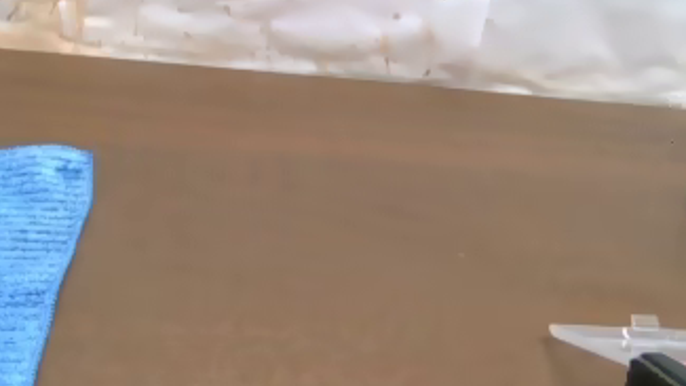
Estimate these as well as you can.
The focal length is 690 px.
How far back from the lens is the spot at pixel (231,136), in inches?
The camera is 20.1 inches from the spot at pixel (231,136).
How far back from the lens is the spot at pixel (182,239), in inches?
The camera is 15.7 inches from the spot at pixel (182,239).
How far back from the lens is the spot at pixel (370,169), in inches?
The camera is 20.0 inches from the spot at pixel (370,169).
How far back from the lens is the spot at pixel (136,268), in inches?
The camera is 14.6 inches from the spot at pixel (136,268).
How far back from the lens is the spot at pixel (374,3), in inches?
The camera is 24.1 inches from the spot at pixel (374,3).
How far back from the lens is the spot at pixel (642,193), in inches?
The camera is 21.8 inches from the spot at pixel (642,193).
